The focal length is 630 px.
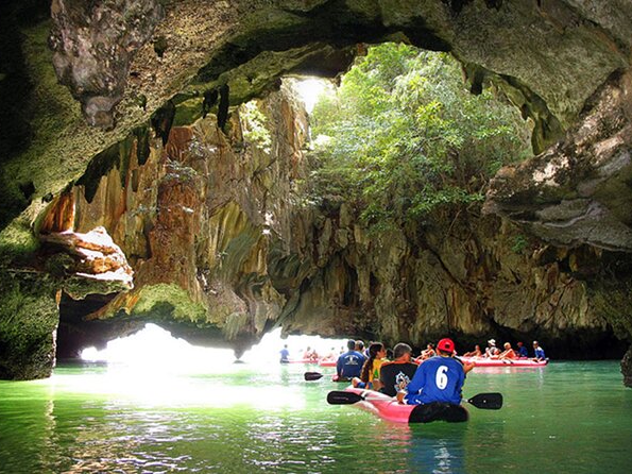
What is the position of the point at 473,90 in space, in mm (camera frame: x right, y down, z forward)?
(2619, -2433, 10505)

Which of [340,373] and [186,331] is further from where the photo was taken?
[186,331]

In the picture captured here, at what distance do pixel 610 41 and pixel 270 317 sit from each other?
19.6 metres

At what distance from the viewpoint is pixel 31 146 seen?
8.65 metres

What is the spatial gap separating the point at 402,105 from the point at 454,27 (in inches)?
486

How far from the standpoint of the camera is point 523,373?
16181 mm

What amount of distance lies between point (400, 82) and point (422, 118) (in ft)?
5.22

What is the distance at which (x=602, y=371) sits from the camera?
55.0 feet

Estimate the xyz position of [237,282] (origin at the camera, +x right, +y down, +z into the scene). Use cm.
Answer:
(-281, 162, 2267)

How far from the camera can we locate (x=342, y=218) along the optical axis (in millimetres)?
27287

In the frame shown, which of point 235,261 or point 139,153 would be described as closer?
point 139,153

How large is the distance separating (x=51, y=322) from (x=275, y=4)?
8123 millimetres

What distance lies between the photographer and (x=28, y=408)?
8375 millimetres

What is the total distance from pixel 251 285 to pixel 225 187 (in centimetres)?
501

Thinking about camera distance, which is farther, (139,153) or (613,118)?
(139,153)

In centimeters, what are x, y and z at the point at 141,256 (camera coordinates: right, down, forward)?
(-497, 56, 1810)

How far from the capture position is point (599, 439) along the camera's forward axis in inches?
226

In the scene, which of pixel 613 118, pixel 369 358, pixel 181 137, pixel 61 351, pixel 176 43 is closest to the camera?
pixel 613 118

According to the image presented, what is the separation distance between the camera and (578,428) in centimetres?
641

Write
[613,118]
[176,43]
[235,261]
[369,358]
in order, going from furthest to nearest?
[235,261] → [369,358] → [176,43] → [613,118]

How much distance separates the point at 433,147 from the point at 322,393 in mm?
12263

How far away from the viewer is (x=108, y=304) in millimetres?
19691

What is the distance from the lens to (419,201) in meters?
22.8
